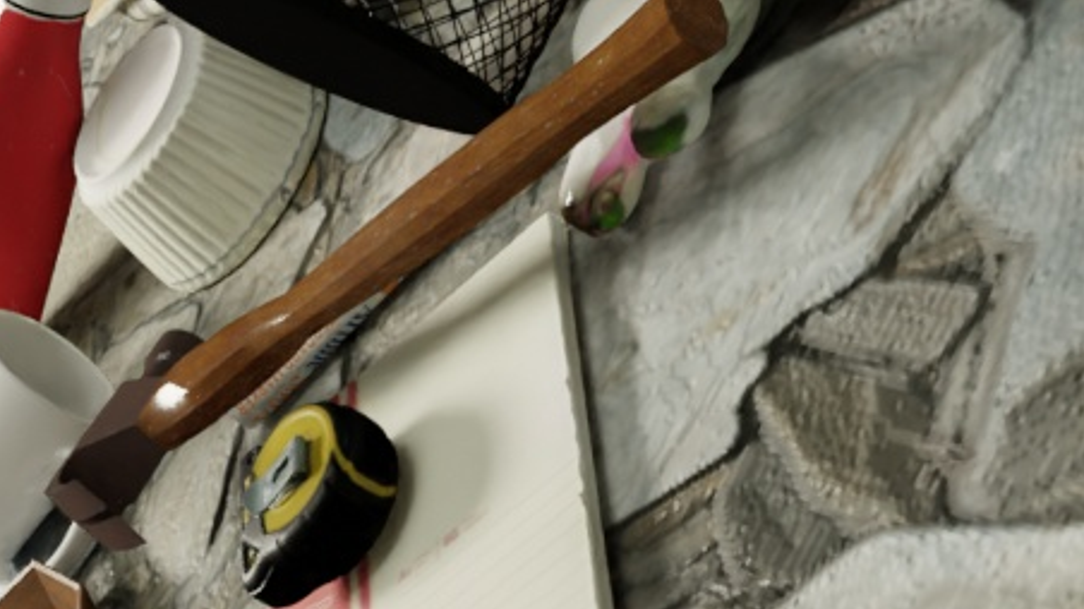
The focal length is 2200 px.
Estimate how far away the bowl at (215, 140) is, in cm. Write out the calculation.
Edges: (266, 66), (159, 281)
Physical size ≈ 10.2 cm
Apparent size = sqrt((266 - 159)^2 + (281 - 66)^2) = 240 px
Depth = focal length * physical size / apparent size = 2200 * 10.2 / 240 = 93.5 cm
